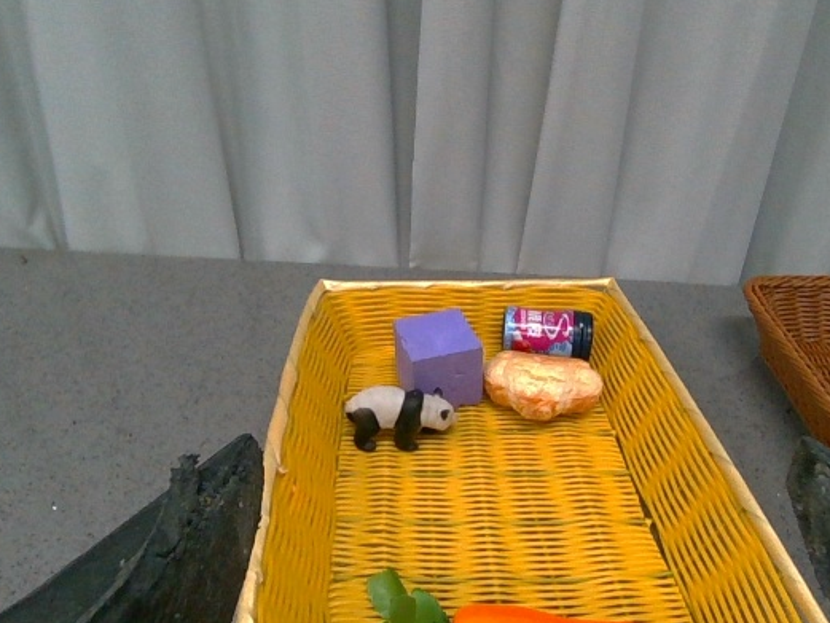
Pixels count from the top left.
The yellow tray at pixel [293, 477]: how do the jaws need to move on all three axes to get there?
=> Left by 11.2 centimetres / down by 20.1 centimetres / forward by 21.8 centimetres
